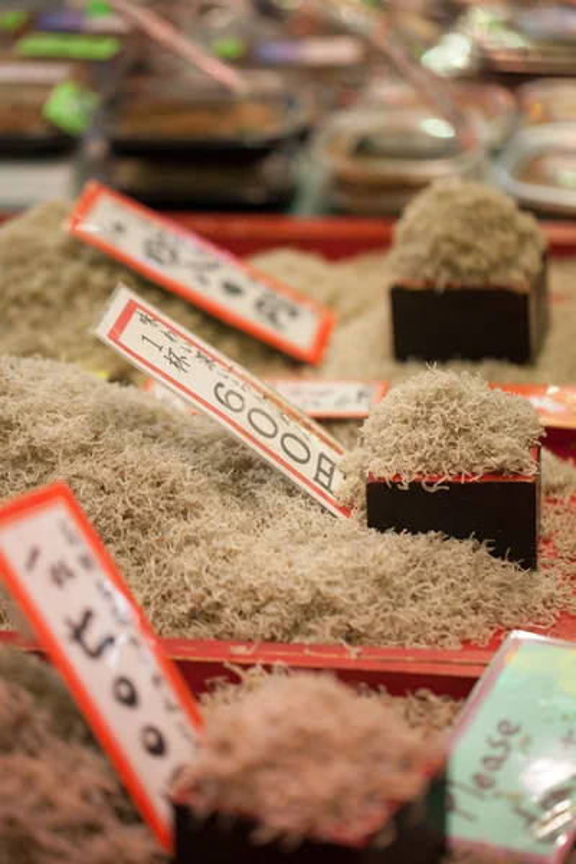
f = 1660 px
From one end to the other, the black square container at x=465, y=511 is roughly 8 centimetres.
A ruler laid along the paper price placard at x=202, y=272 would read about 17 centimetres.
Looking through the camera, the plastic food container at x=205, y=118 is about 131 centimetres away.
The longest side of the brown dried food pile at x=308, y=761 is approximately 9 centimetres.
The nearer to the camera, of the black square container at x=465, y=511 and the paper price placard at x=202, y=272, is the black square container.
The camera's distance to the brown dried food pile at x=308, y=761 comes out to 59 centimetres.
